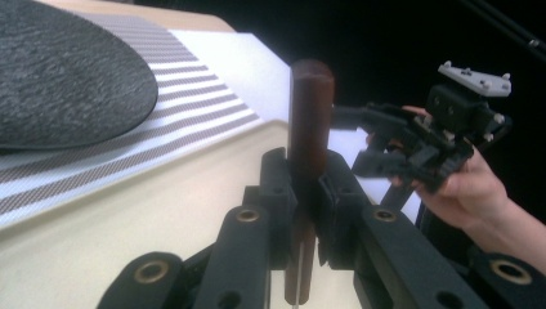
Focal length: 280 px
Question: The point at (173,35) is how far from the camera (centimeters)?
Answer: 44.4

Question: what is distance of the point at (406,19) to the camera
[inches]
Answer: 32.7

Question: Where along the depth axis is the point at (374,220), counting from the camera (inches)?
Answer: 2.6

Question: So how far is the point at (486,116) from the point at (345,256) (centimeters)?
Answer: 23.8

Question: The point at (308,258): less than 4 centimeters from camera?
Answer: no

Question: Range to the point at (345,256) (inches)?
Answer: 3.1

